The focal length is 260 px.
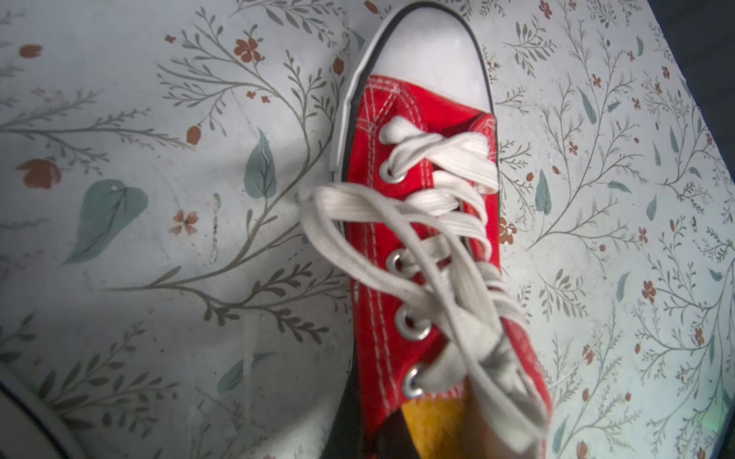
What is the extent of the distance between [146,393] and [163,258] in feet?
0.16

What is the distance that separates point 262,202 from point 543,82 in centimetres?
23.9

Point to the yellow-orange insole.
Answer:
(433, 421)

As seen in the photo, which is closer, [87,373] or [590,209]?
[87,373]

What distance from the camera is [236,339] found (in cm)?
11.0

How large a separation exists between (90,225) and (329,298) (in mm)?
98

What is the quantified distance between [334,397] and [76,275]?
11.2 centimetres

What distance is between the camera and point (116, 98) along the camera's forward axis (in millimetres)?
108

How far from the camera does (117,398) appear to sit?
94mm

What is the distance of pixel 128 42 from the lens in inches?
4.43

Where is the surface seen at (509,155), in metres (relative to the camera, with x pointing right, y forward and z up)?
(0.103, 0.185, 0.050)

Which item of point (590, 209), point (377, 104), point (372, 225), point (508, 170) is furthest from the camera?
point (590, 209)

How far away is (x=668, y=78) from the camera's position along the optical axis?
29.7cm

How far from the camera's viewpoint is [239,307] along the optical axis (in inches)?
4.41

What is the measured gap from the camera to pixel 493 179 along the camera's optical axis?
108mm

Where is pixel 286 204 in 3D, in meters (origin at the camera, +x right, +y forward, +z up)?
(-0.039, 0.126, 0.011)

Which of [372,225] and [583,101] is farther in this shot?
[583,101]

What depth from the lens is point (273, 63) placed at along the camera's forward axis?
13.4 centimetres
